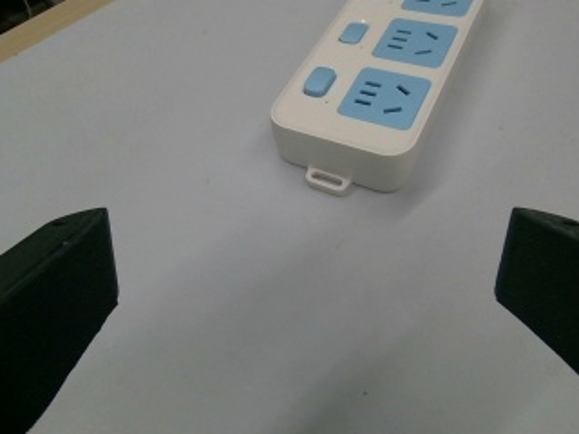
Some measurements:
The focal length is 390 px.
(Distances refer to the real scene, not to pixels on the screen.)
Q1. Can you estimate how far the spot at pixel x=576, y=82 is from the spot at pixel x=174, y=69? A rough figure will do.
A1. As the crow flies, the spot at pixel x=174, y=69 to the spot at pixel x=576, y=82 is 24 centimeters.

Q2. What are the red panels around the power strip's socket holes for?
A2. The panels are light blue, not red; they hold the sockets.

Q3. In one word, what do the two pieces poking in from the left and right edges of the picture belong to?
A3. Gripper

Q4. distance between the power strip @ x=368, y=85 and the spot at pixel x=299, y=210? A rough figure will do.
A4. A straight line from the power strip @ x=368, y=85 to the spot at pixel x=299, y=210 would be 7 centimeters long.

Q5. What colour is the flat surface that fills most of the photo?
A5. Light grey

